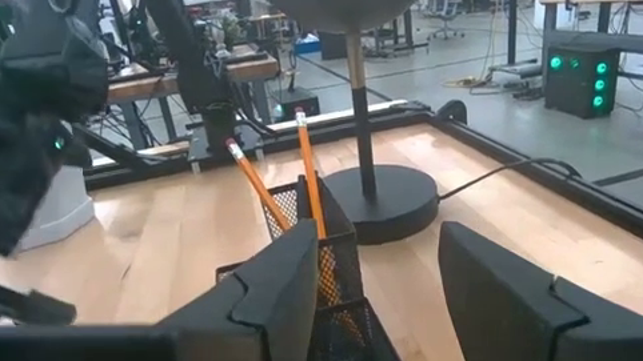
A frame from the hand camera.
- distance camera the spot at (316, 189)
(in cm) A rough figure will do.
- Approximately 34 centimeters
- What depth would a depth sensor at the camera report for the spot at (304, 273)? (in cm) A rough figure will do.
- Approximately 9 centimeters
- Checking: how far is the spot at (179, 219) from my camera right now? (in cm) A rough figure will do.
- Approximately 57 centimeters
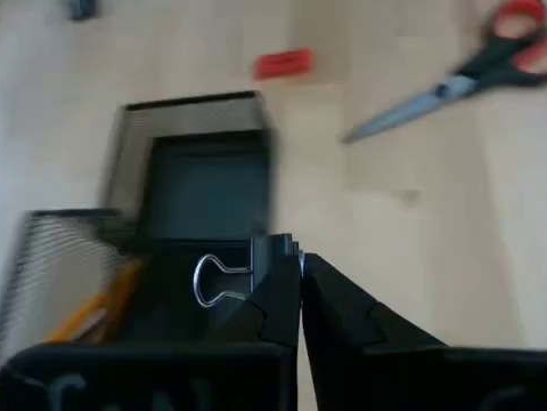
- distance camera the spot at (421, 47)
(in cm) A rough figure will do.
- Approximately 30 centimeters
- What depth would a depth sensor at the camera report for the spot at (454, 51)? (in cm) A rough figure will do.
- Approximately 29 centimeters
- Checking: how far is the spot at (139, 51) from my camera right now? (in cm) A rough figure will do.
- Approximately 36 centimeters
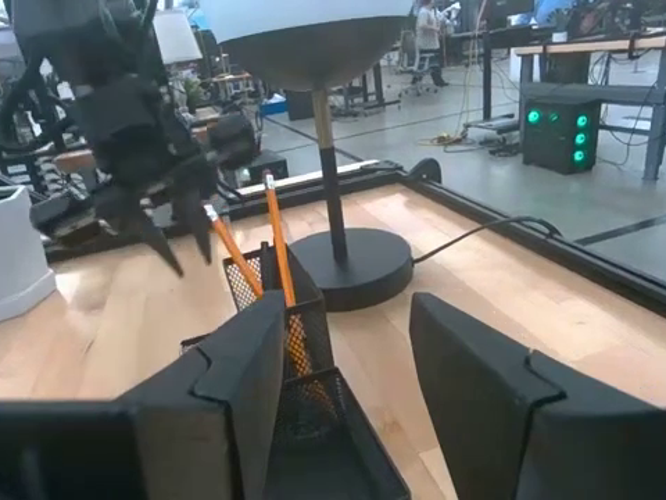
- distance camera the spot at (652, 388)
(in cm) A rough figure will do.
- Approximately 31 centimeters
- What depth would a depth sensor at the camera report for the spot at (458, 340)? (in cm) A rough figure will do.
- Approximately 8 centimeters
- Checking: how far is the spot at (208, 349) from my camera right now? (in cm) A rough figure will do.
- Approximately 7 centimeters
